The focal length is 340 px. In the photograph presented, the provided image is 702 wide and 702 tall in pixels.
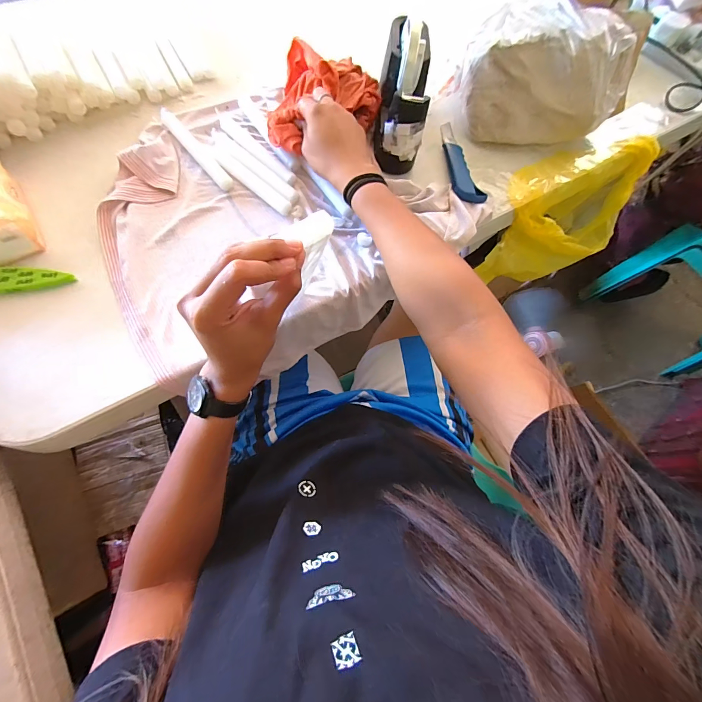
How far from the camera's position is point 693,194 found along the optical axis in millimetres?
884

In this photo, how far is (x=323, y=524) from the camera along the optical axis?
294mm

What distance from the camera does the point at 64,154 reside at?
485 millimetres

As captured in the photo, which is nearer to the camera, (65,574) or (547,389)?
(547,389)

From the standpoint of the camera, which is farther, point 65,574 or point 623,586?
point 65,574

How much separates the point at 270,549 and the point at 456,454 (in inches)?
6.29

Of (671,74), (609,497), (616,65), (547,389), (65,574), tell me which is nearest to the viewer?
(609,497)

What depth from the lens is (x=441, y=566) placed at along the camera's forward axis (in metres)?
0.23

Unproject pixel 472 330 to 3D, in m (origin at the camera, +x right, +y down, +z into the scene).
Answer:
(0.106, -0.018, 0.297)

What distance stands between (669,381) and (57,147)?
1787 millimetres

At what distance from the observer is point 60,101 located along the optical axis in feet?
1.55

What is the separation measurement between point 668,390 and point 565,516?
1433 millimetres

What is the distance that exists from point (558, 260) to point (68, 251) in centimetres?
76.4

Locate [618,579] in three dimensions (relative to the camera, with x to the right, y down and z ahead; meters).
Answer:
(0.134, 0.115, 0.172)

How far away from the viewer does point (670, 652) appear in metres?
0.15

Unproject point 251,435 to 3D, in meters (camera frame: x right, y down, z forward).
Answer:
(-0.144, 0.123, 0.495)

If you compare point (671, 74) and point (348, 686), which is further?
point (671, 74)

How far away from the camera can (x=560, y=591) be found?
0.605ft

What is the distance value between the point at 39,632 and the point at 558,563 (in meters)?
0.44

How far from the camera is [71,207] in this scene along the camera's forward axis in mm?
453

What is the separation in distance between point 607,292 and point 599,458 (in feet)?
4.33

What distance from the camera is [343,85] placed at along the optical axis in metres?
0.47

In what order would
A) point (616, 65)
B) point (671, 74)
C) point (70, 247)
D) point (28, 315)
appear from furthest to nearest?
point (671, 74)
point (616, 65)
point (70, 247)
point (28, 315)
